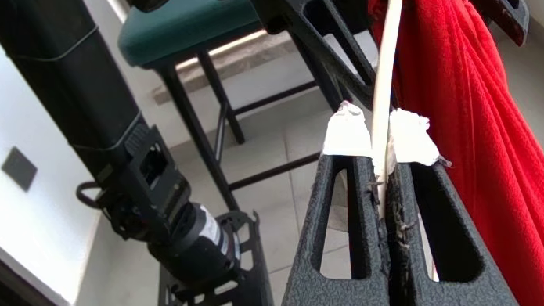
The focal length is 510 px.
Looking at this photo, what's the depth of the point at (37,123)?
approximately 1.53 m

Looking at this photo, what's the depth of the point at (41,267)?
approximately 1.35 m

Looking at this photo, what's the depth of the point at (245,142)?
approximately 1.78 m

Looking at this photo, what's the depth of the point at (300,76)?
approximately 1.70 m

